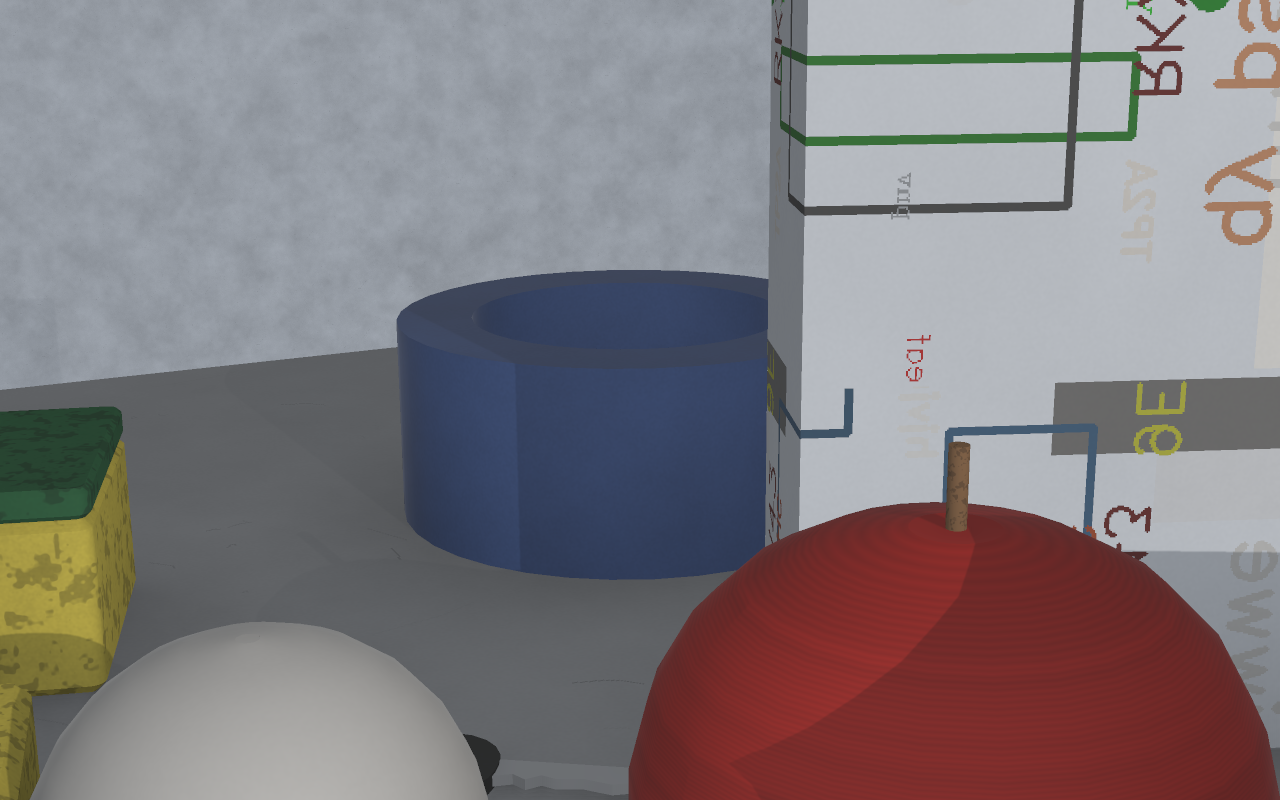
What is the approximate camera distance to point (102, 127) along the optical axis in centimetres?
273.5

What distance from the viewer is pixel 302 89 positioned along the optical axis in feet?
9.14

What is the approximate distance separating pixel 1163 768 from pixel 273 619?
0.748 ft

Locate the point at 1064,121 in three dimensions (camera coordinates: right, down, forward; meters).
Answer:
(0.066, -0.043, 0.277)

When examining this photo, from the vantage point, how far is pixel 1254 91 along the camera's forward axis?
0.914ft

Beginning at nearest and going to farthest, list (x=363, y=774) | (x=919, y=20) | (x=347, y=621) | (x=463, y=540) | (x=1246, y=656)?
(x=363, y=774) < (x=919, y=20) < (x=1246, y=656) < (x=347, y=621) < (x=463, y=540)

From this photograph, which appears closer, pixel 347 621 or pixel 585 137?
pixel 347 621

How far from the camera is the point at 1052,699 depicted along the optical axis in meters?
0.18

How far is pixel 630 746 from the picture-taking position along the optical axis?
0.31m

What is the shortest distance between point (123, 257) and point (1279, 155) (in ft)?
8.78

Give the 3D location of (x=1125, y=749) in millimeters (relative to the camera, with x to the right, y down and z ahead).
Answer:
(50, 36, 184)

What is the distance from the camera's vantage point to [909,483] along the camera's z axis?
29.1 cm

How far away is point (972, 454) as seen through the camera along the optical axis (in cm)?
29.0

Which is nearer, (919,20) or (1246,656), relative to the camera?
(919,20)

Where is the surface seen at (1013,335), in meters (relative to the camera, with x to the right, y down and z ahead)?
(0.060, -0.010, 0.286)

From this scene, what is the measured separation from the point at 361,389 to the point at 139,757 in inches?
14.14

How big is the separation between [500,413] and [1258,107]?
0.18 metres

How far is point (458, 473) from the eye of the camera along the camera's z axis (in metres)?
0.40

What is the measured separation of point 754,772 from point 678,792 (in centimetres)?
1.2

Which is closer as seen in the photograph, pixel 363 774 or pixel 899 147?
pixel 363 774

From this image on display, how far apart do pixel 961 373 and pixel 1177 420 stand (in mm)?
38

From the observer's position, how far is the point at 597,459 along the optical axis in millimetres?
386

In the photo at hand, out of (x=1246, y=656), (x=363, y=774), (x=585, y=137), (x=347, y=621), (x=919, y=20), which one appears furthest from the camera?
(x=585, y=137)
